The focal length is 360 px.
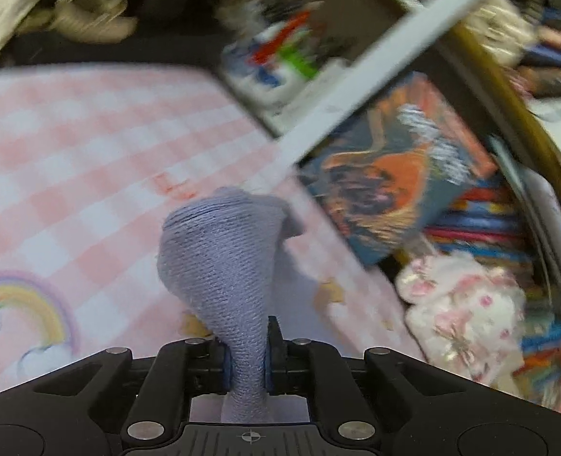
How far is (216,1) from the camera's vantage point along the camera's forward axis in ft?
1.674

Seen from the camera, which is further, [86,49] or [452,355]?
[452,355]

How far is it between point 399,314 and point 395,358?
1.416ft

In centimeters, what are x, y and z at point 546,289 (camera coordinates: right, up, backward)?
(50.3, -10.9, -53.5)

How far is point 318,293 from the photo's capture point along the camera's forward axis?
0.364m

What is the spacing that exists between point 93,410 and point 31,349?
4.70 inches

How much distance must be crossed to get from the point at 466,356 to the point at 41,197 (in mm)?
528

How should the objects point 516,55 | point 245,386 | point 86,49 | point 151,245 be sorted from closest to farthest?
point 245,386
point 151,245
point 86,49
point 516,55

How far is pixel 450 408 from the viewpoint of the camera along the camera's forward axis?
0.063 metres

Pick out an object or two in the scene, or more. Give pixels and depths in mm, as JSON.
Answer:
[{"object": "lavender sleeve", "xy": [223, 262], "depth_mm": 129}, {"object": "mat", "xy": [11, 176], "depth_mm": 184}]

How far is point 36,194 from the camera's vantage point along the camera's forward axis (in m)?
0.193

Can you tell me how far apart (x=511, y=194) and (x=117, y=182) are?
569 millimetres

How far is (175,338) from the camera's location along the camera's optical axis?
213 millimetres

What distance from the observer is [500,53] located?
38.6 centimetres

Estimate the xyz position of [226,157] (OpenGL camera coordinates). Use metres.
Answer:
(-0.060, 0.079, -0.396)

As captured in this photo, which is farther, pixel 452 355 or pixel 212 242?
pixel 452 355

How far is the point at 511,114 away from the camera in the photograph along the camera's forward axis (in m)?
0.455

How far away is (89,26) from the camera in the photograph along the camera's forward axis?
28.2cm
